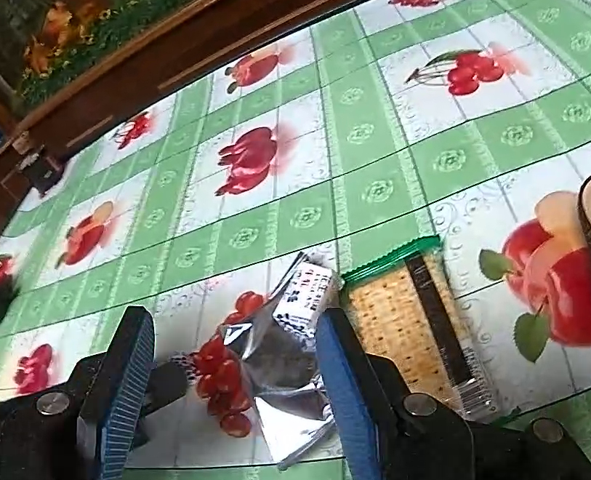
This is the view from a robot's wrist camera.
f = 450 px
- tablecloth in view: Yes.
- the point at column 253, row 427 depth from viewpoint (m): 0.220
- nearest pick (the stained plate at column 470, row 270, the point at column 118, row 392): No stained plate in view.
